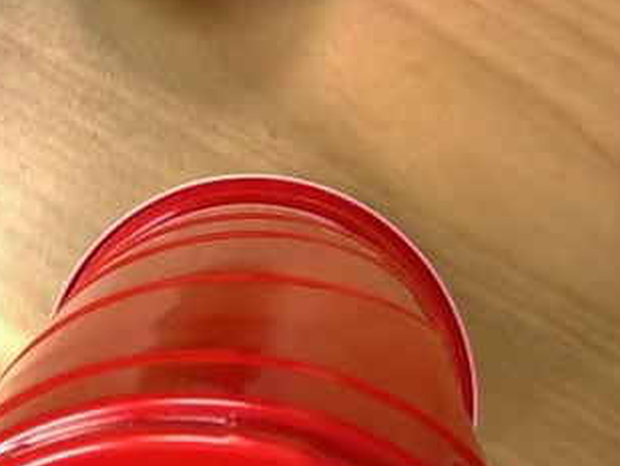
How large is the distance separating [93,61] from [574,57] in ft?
0.388

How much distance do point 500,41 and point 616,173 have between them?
1.68 inches

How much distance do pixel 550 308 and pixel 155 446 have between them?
0.159 m

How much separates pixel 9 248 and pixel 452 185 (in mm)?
113

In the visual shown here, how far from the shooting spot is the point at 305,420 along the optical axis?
0.061 metres

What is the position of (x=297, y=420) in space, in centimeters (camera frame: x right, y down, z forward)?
(-0.1, 1.5, 6.1)

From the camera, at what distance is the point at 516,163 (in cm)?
20.1

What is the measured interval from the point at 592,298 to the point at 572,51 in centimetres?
6.0

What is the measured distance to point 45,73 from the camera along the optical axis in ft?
0.640

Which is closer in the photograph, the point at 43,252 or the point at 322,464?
the point at 322,464

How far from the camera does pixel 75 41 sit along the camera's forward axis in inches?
7.71

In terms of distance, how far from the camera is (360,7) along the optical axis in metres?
0.200

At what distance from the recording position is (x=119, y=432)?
0.190ft

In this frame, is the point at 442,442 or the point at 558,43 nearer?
the point at 442,442

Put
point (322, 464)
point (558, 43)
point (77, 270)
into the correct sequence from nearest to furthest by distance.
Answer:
point (322, 464) < point (77, 270) < point (558, 43)

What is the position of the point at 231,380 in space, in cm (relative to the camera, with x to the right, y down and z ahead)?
(-0.7, 1.2, 6.4)

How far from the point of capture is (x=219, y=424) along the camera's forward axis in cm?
5.9

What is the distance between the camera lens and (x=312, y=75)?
19.9 cm

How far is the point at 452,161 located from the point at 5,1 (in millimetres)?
120

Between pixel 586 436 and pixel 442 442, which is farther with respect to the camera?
pixel 586 436

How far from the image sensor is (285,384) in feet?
0.215

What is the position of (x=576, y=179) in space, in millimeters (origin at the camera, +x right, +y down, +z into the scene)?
(63, -12, 202)

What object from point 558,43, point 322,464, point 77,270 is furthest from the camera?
point 558,43
